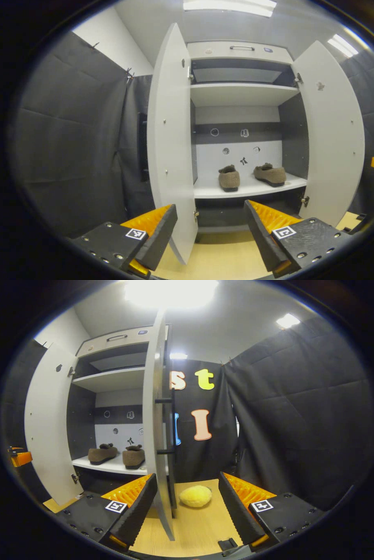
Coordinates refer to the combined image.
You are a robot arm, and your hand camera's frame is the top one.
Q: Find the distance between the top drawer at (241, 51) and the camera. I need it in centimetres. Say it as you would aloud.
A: Forty-six centimetres.
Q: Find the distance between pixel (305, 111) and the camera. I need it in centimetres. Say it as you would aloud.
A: Thirty-eight centimetres.
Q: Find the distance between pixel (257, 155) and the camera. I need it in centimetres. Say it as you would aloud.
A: Sixty-six centimetres.
